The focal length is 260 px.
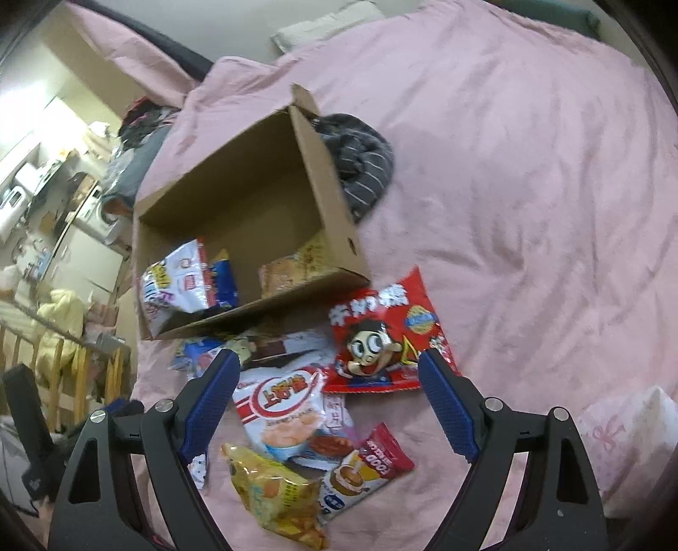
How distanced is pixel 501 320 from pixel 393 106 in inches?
14.83

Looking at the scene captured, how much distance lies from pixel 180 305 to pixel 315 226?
0.574ft

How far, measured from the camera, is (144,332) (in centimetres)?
26.9

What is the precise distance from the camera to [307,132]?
0.744 feet

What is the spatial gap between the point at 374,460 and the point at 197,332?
21.4 cm

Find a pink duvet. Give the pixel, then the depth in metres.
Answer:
(529, 178), 0.202 metres

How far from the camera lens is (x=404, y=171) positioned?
0.295m

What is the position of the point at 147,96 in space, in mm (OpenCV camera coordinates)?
(-736, -758, 660)

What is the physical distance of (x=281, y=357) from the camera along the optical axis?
0.226m

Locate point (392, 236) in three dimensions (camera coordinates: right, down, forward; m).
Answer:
(0.067, -0.049, 0.268)

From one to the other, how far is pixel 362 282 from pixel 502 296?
128 mm

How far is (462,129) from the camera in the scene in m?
0.270

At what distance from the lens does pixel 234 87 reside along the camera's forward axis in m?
0.727

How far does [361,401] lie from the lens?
202 mm

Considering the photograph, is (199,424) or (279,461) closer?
(199,424)

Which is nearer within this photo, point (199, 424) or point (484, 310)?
point (199, 424)

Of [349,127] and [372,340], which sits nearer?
[372,340]

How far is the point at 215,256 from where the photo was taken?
35.5 centimetres
